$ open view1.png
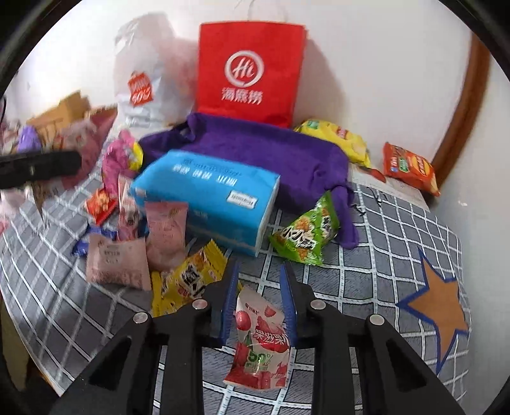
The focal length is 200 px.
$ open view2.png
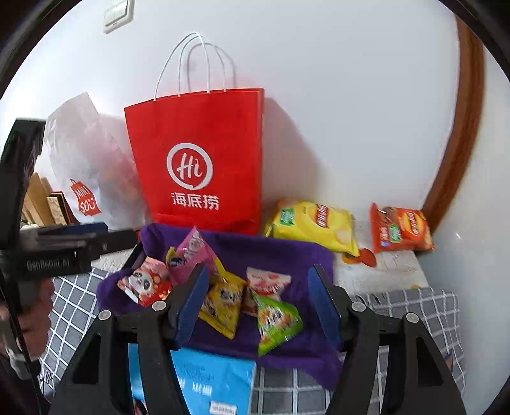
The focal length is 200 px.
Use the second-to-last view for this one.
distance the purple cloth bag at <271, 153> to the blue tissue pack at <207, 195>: 21.5 cm
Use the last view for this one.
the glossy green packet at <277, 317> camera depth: 19.7 cm
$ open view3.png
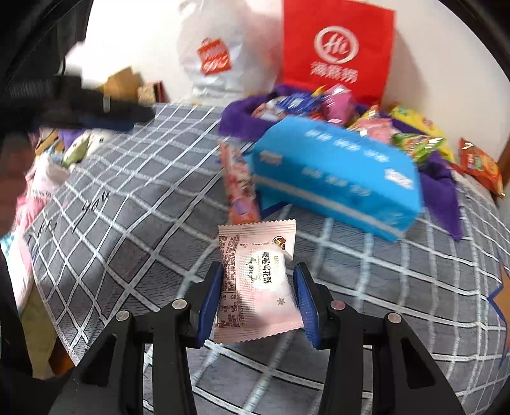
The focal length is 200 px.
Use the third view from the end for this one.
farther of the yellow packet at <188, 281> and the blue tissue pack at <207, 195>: the blue tissue pack
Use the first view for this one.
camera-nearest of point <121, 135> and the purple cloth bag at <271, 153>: point <121, 135>
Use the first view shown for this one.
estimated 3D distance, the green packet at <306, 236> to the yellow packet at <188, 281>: 11.9 cm
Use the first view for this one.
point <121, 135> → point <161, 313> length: 28.3 cm
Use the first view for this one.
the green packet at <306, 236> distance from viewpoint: 19.2 cm
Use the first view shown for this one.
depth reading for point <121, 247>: 15.9 cm
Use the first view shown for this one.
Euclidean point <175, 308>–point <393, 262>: 26.1 cm
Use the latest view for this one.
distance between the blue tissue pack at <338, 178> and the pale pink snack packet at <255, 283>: 10.0 cm
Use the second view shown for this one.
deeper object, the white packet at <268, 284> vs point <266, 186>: point <266, 186>
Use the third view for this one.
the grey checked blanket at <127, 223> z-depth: 17.2 cm
